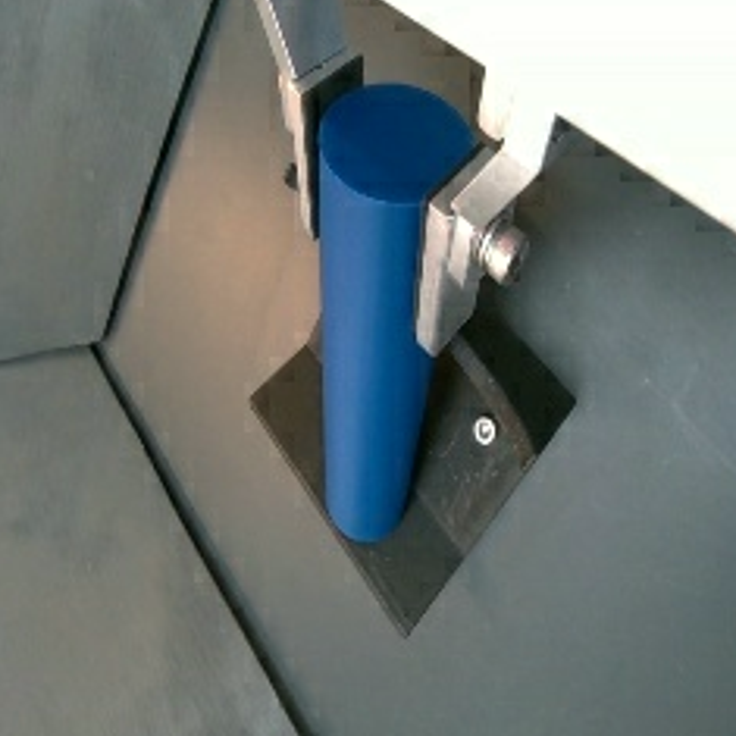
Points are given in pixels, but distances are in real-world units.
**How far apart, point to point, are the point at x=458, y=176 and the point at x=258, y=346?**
21.5 centimetres

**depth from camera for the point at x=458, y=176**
10.8 centimetres

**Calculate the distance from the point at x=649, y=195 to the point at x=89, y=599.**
36.8 centimetres

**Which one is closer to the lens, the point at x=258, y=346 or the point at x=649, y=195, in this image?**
the point at x=649, y=195

